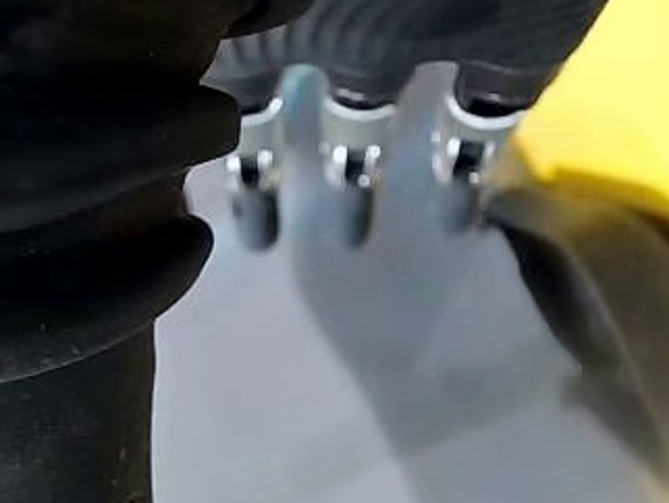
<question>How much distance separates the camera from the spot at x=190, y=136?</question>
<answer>Around 0.064 m.</answer>
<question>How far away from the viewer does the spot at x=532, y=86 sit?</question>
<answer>Around 0.125 m.</answer>
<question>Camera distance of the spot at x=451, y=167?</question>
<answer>Around 0.163 m.</answer>
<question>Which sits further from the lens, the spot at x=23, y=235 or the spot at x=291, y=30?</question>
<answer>The spot at x=291, y=30.</answer>
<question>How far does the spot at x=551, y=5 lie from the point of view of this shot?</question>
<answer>Around 0.096 m.</answer>
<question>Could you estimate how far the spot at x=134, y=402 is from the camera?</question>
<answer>Around 0.079 m.</answer>
